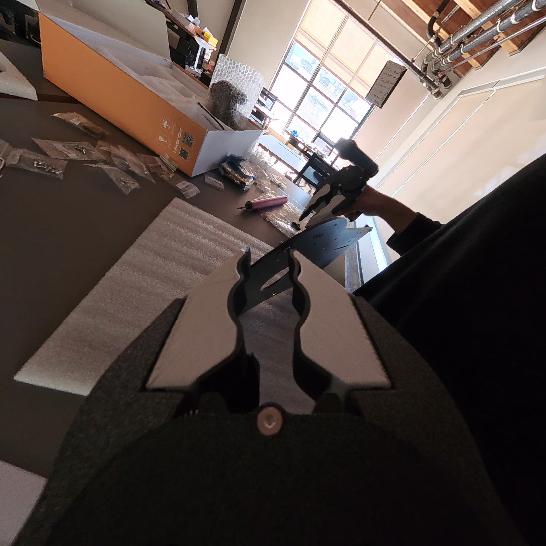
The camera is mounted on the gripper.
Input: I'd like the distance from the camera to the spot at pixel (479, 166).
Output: roughly 2.534 m
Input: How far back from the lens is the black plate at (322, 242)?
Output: roughly 0.196 m
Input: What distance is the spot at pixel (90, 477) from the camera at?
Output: roughly 0.046 m
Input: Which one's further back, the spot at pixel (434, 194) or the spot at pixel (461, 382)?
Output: the spot at pixel (434, 194)
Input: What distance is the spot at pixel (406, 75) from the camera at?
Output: roughly 4.680 m
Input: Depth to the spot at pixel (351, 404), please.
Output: roughly 0.063 m
